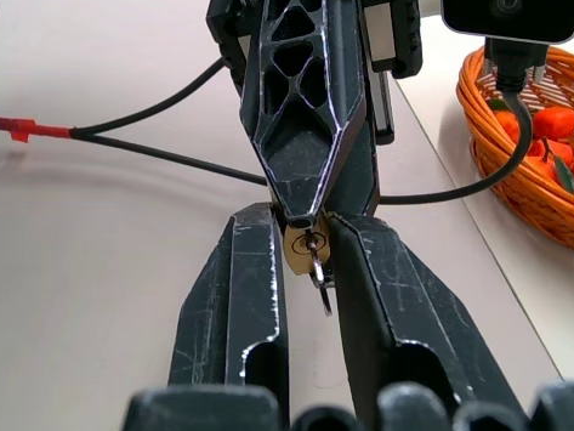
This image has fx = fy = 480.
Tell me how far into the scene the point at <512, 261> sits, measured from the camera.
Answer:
38.6 centimeters
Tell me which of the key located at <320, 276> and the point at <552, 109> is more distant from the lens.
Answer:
The point at <552, 109>
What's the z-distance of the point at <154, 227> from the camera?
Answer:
28.7 centimeters
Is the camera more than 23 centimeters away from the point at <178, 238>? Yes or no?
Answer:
Yes
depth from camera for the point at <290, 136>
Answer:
9.9 centimeters
